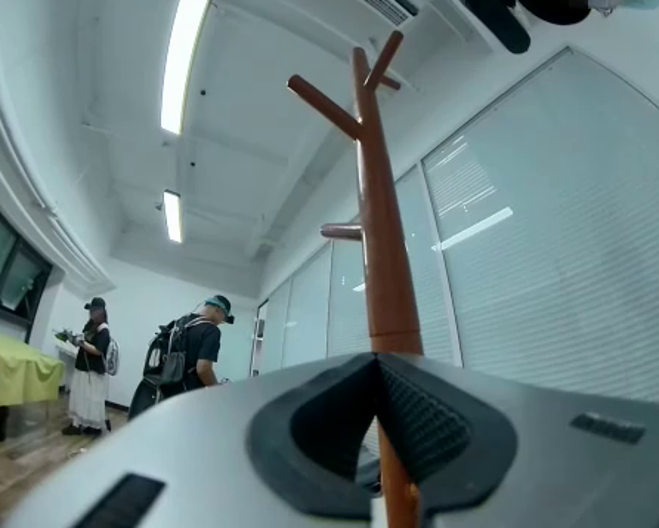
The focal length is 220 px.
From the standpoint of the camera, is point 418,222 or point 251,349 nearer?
point 418,222

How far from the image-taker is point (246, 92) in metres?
1.793

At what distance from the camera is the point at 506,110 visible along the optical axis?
0.744 m

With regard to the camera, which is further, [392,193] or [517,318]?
[517,318]

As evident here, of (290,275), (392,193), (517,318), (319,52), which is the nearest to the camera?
(392,193)

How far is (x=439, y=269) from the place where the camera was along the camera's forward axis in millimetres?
962

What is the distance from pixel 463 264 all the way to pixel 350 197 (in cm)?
132.6

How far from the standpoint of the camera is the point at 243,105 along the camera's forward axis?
192.2 cm

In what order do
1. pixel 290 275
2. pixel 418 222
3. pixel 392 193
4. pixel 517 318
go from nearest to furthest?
pixel 392 193, pixel 517 318, pixel 418 222, pixel 290 275

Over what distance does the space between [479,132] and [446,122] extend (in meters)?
0.285

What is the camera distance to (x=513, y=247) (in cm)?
67.6

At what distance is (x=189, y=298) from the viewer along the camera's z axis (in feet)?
12.680

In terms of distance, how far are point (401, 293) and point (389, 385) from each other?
55 mm

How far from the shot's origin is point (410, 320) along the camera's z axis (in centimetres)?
12.5

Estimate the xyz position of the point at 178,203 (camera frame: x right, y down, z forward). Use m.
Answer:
(-1.860, -0.693, 2.471)

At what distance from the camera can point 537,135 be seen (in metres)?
0.606

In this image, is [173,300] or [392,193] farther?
[173,300]

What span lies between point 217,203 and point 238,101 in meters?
1.728

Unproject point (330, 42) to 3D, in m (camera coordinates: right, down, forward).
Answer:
(-0.080, -1.791, 1.333)

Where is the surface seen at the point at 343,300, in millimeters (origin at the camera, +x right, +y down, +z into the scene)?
(101, 278, 1658)

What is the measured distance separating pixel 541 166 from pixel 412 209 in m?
0.717

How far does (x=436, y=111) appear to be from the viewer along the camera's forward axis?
46.30 inches

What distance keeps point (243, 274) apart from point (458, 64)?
4626 mm
